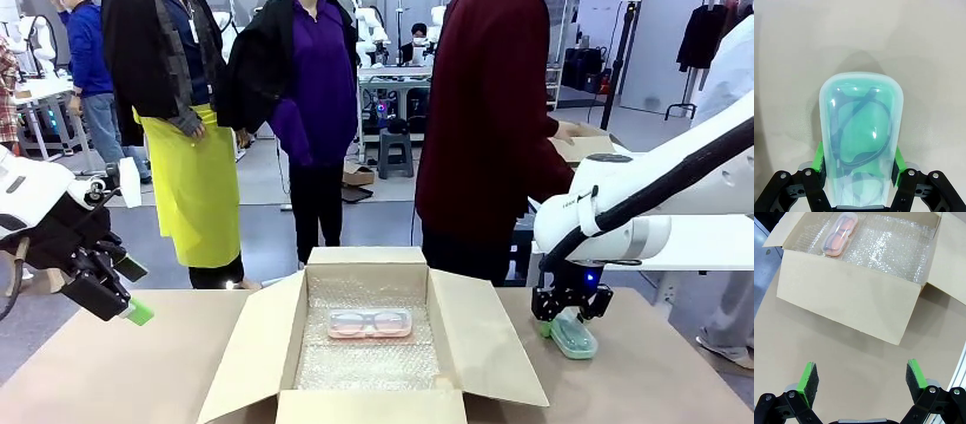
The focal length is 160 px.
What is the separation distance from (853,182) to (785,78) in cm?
10.6

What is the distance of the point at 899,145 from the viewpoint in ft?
0.489

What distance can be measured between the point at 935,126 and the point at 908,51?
7.6 cm

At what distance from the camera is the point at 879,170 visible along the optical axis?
0.121m

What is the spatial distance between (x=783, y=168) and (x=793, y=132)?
0.180 feet

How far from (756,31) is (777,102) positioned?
69 mm

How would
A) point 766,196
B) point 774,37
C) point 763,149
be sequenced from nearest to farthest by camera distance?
point 766,196 < point 774,37 < point 763,149

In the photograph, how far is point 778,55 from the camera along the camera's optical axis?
119 millimetres

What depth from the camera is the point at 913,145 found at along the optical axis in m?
0.150

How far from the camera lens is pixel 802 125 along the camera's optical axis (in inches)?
5.57

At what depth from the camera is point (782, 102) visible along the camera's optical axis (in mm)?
134

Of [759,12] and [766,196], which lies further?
[759,12]

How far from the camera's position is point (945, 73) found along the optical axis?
0.125m

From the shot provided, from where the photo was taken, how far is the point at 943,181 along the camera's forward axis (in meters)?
0.086

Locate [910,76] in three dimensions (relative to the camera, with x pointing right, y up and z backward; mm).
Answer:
(41, 25, -126)

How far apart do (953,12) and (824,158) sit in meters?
0.165

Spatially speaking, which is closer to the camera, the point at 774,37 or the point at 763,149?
the point at 774,37

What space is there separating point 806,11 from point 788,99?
0.077 m

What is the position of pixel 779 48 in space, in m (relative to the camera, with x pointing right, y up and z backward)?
(-0.069, 0.049, -0.117)

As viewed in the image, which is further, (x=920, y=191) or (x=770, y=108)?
(x=770, y=108)

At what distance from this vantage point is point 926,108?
136 millimetres

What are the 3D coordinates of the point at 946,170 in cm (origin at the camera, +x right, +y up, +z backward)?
(10.6, -7.8, -16.4)

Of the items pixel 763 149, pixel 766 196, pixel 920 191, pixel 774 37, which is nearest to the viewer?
pixel 766 196
